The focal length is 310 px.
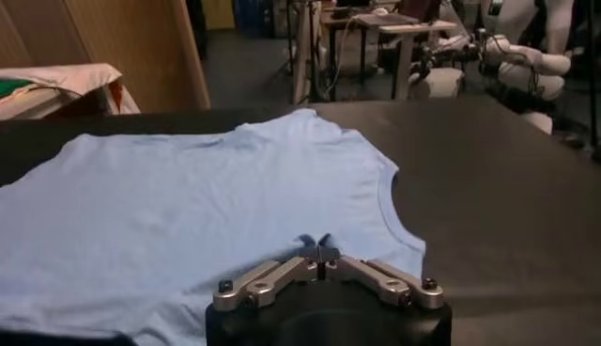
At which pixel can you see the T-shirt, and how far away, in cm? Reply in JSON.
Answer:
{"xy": [189, 203], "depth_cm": 40.7}

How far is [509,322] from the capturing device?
0.250m

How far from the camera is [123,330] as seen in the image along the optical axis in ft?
0.832

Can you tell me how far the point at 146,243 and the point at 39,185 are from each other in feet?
0.816

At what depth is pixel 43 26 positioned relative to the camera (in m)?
1.689

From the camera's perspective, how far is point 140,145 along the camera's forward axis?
0.552 metres

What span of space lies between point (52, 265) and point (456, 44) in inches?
82.20

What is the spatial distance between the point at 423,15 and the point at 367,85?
1861 mm

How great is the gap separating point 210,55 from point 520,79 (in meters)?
4.401

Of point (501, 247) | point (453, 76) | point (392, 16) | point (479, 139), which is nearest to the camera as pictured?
point (501, 247)

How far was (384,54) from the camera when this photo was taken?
3.713 meters

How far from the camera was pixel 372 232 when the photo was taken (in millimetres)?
339

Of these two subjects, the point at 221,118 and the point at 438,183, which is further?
the point at 221,118

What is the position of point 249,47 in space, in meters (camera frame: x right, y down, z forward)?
(-0.891, -2.210, 5.220)

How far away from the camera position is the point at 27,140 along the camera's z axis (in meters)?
0.611

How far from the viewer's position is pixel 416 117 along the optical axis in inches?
23.46

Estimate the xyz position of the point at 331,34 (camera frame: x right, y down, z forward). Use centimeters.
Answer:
(20.5, -97.8, 209.7)

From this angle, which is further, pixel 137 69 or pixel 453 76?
pixel 453 76
